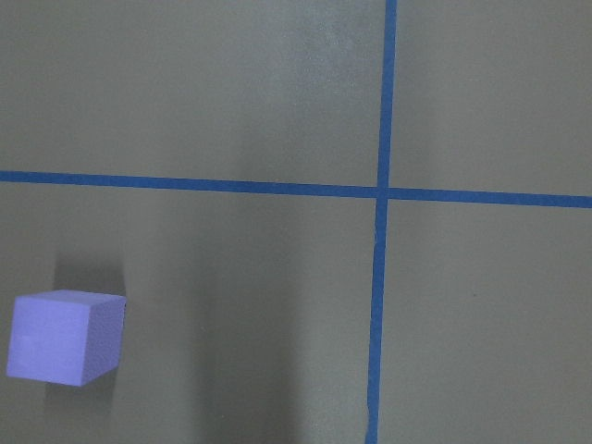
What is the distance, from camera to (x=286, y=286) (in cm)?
37.3

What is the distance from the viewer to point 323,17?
1.261 ft

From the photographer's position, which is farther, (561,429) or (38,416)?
(38,416)

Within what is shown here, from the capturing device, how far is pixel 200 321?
0.376 metres

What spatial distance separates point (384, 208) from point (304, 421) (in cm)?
19.6

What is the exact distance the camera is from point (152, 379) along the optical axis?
0.375m

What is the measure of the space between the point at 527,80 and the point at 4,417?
0.552 m

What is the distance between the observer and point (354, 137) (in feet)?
1.238

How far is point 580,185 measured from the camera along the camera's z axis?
365mm

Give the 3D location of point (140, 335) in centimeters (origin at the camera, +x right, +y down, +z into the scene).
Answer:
(-13.8, 10.2, 37.8)

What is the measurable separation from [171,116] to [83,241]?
5.46 inches

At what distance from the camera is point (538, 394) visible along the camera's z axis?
357 millimetres

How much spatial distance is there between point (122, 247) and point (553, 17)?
433 mm

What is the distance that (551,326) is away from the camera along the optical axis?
36.0 cm

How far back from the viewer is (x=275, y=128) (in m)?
0.382

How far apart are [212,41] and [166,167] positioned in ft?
0.404

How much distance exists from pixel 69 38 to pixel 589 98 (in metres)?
0.471

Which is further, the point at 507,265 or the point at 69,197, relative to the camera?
the point at 69,197

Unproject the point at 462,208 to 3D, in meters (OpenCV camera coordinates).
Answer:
(0.144, -0.010, 0.369)

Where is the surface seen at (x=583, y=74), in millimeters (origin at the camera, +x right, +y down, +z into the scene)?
(249, -127, 369)
